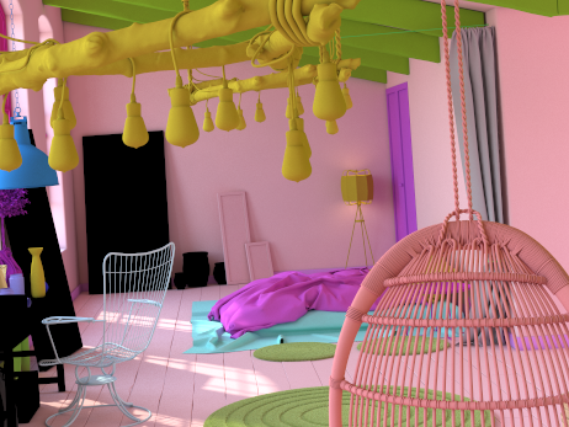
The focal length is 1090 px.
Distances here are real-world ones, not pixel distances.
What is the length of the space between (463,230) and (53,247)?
7.82m

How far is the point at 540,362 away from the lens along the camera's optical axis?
9.10 meters

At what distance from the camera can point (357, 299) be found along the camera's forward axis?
3.27m

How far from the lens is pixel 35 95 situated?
12.3 m

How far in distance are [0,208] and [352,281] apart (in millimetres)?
4293

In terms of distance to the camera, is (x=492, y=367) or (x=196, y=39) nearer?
(x=196, y=39)

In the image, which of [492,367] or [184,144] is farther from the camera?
[492,367]

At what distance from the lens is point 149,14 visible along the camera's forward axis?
43.8ft

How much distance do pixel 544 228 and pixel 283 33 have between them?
6.83 meters

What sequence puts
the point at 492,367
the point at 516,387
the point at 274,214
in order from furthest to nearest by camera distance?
the point at 274,214 > the point at 492,367 > the point at 516,387

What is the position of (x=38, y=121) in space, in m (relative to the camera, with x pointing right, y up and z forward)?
(-2.85, 1.07, 12.47)

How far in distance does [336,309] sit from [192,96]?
9.14 ft

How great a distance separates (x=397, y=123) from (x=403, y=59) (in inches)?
53.4

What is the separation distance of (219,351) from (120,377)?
1205 millimetres

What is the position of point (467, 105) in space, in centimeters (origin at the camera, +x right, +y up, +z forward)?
(156, 94, 957)

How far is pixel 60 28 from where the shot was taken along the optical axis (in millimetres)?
14878

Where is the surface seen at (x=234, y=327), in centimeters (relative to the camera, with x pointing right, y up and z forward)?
(-50, -113, 1087)

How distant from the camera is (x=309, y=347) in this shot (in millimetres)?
10066

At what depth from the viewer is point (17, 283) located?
8.29 m

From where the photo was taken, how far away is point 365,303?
10.7 feet

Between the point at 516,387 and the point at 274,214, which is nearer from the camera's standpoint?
the point at 516,387

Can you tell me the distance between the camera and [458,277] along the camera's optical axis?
316 centimetres

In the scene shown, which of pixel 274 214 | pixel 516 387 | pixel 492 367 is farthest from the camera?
pixel 274 214
